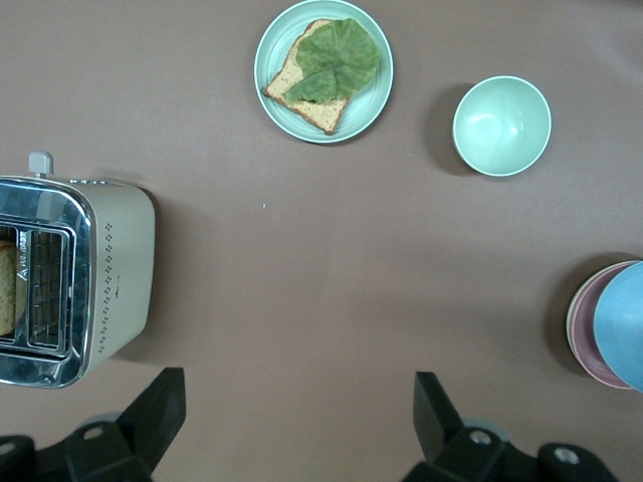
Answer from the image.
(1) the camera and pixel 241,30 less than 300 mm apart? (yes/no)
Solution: No
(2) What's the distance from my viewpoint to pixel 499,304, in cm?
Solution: About 62.3 cm
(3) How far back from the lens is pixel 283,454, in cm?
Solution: About 66.4 cm
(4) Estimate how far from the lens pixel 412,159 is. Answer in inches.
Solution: About 23.4 in
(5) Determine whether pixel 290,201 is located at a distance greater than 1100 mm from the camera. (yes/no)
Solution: No
